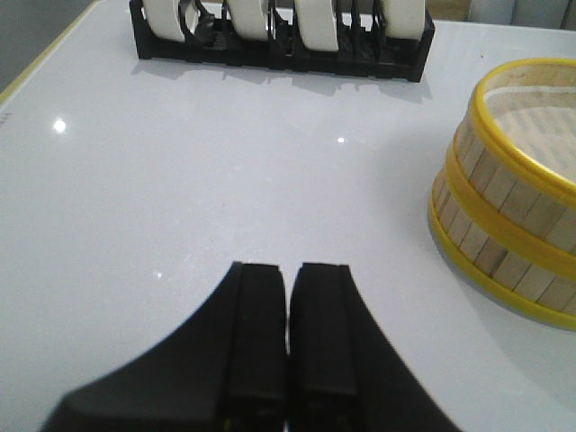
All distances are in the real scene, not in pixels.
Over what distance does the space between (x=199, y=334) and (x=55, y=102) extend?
1.772ft

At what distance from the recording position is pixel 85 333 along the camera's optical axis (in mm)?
325

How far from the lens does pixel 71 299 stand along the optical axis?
34.5 centimetres

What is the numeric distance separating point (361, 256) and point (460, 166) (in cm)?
11.3

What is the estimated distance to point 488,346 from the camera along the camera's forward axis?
0.339 meters

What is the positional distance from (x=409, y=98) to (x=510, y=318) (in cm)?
33.1

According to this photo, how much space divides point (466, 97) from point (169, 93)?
39.6cm

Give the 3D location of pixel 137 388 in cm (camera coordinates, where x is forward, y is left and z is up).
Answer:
(6.8, 2.3, -2.9)

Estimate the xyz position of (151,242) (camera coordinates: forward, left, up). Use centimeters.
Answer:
(38.9, 12.1, -4.1)

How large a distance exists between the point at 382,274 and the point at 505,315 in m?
0.101

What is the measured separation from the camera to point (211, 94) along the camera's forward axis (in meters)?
0.569

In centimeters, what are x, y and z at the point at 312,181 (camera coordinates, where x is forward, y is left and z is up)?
(46.2, -2.5, 1.6)

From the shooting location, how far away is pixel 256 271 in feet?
0.364

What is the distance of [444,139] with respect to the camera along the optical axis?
53.3 cm

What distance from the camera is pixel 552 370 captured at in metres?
0.329

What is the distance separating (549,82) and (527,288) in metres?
0.176

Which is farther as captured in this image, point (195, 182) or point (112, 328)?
point (195, 182)

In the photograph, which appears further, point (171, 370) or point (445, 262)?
point (445, 262)

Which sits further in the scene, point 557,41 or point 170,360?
point 557,41

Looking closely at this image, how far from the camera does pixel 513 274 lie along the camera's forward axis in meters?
0.347

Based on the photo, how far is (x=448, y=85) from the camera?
2.054ft

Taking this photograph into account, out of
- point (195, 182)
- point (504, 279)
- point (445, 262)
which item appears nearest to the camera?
point (504, 279)

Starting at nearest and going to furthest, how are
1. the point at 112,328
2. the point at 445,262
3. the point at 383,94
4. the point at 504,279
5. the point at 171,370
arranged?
the point at 171,370
the point at 112,328
the point at 504,279
the point at 445,262
the point at 383,94
